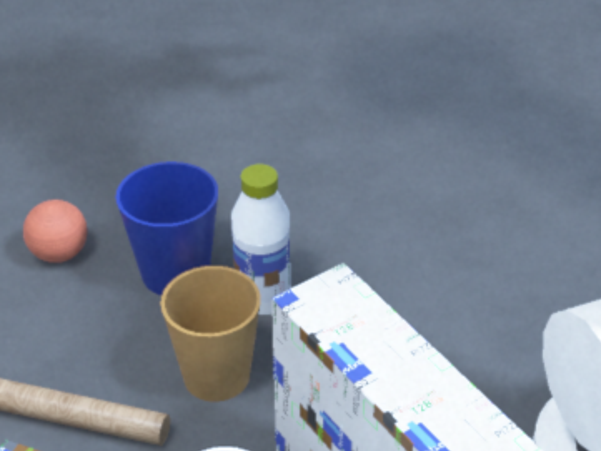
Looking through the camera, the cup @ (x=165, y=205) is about 1041 mm away.
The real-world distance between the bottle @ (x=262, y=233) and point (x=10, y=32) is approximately 565 mm.
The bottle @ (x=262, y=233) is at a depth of 948 mm.
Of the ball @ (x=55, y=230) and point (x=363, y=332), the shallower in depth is point (x=363, y=332).
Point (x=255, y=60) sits 1315 mm from the camera.
